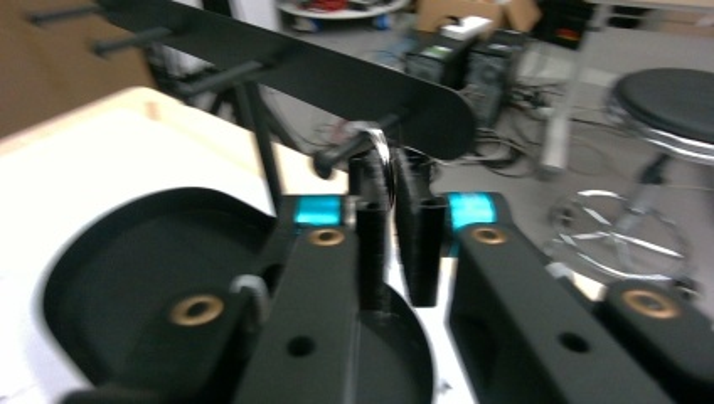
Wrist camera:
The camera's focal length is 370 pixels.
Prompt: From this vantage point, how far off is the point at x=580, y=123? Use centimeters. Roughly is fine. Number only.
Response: 166

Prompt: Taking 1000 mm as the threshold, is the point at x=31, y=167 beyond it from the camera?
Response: no

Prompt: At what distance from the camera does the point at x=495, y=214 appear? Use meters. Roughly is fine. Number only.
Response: 0.09

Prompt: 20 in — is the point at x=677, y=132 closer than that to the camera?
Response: no

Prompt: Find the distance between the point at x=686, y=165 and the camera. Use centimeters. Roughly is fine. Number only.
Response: 145

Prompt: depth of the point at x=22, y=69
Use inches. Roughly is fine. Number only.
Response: 52

